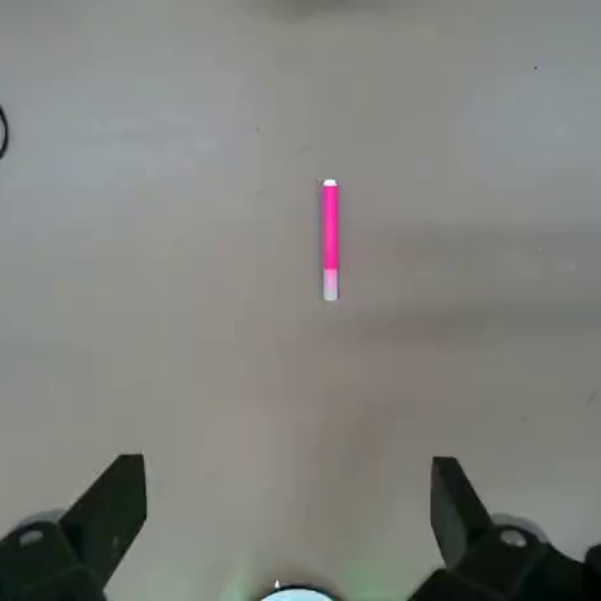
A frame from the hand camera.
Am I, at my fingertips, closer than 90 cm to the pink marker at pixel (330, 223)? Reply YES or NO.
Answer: YES.
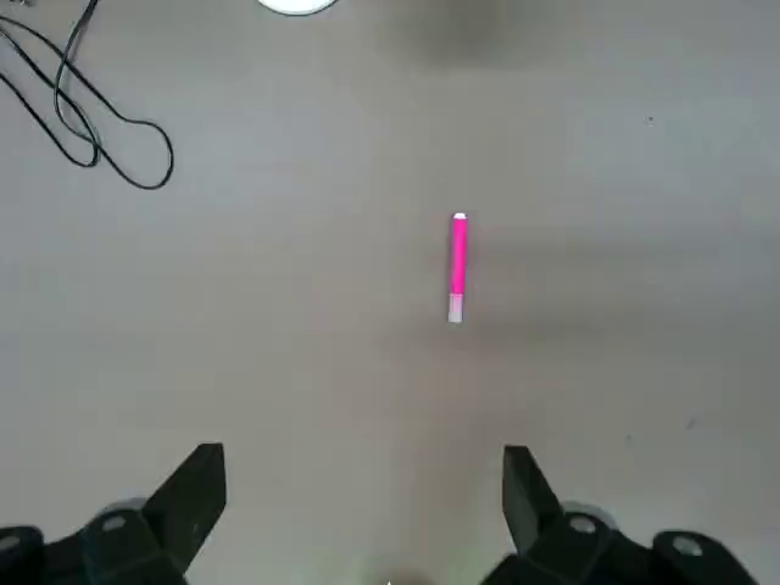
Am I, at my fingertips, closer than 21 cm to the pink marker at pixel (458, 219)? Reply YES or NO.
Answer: NO.
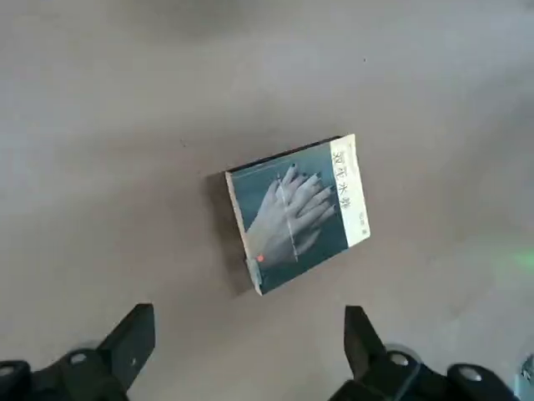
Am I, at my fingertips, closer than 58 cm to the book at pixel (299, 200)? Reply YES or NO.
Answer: YES.
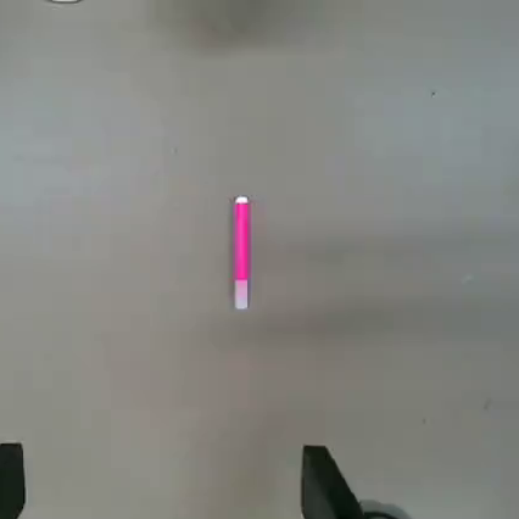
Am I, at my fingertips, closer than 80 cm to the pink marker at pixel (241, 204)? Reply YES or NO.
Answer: YES.
